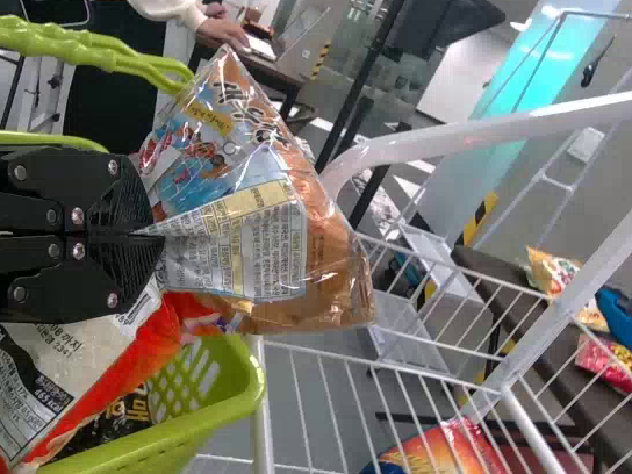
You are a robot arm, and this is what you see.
Prompt: the camera and the spot at (517, 215) less than 300 cm apart? Yes or no?
Response: yes

Prompt: How far is the spot at (383, 471) from where the picture was taken? I need it in cm.
Response: 35 cm

Prompt: Can you estimate how far the spot at (458, 9) is from the spot at (517, 215)? I need it in cm.
Response: 88 cm

Prompt: The spot at (529, 88) is how far from the camera? I need it in cm.
Response: 204 cm

Prompt: camera to the spot at (497, 123) distance pls
I need it in cm.
Response: 29 cm

Prompt: is the spot at (627, 295) more distant from the lens than the spot at (458, 9)
Yes or no?
Response: no

